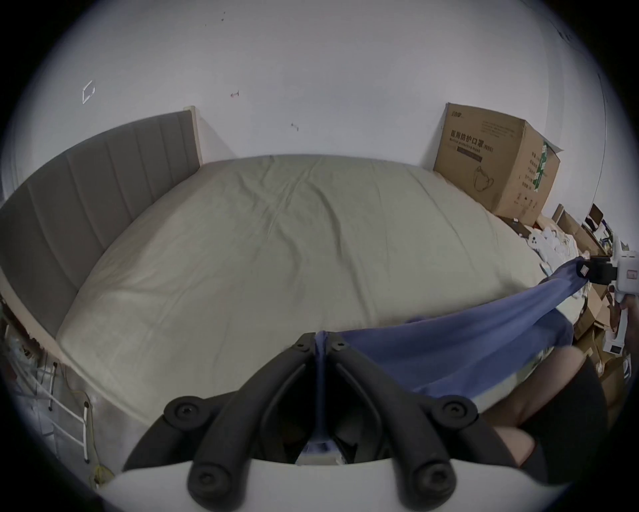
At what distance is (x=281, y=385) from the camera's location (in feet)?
0.20

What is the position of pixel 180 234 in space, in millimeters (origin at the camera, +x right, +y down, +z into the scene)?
(-347, -55, 387)

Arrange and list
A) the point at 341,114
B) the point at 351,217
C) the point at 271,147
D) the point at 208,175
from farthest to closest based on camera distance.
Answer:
the point at 271,147 > the point at 341,114 > the point at 208,175 > the point at 351,217

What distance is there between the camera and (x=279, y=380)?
0.210 feet

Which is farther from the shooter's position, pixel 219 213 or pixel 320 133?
pixel 320 133

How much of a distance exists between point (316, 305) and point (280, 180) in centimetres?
51.7

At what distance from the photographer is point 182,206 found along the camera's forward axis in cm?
50.3

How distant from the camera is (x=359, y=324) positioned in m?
0.24

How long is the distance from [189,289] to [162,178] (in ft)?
2.26

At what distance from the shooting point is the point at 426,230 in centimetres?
43.9

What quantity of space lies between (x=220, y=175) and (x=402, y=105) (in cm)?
106.2

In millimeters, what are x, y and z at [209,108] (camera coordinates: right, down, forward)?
(-626, -841, 733)

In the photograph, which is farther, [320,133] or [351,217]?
[320,133]

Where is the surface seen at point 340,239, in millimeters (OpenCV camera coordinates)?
(43, -36, 387)

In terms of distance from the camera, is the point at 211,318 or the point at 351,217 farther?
the point at 351,217

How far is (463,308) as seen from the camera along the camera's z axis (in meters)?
0.26

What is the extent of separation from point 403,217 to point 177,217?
651 millimetres

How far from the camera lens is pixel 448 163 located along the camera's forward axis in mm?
904

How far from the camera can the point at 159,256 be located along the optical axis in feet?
1.07

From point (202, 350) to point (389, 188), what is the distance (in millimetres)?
703

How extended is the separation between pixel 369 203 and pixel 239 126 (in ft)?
2.96

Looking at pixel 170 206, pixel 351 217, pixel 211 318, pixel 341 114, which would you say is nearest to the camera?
pixel 211 318

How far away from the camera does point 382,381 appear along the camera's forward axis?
6.2cm
